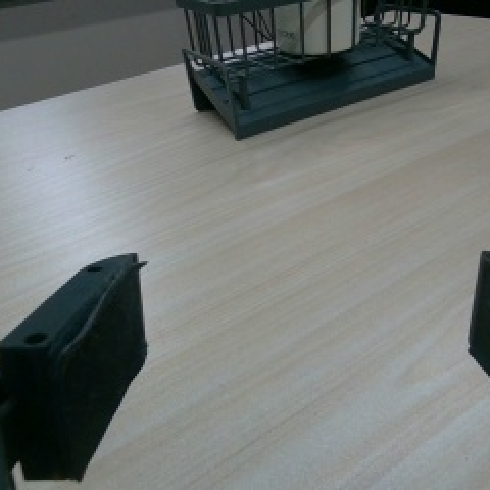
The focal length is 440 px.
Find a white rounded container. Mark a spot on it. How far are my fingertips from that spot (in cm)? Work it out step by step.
Where the fingertips would meet: at (311, 274), depth ≈ 11.4 cm
White rounded container: at (313, 35), depth ≈ 41.9 cm
Ahead = object depth - fingertip depth = 41.9 - 11.4 = 30.5 cm
Right of the fingertips ≈ 2.8 cm
Down from the fingertips ≈ -20.7 cm
Straight-line distance = √(ahead² + right² + down²) = √(30.5² + 2.8² + (-20.7)²) = 37.0 cm
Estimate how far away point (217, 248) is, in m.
0.264
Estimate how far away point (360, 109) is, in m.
0.419
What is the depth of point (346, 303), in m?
0.217
